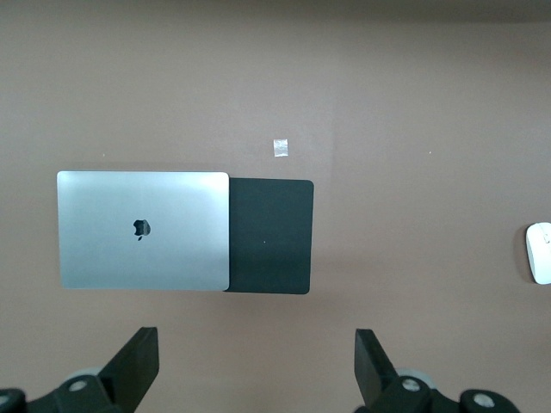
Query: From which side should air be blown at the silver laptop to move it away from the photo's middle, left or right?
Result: right
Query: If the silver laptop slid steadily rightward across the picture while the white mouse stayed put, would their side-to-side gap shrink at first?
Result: yes
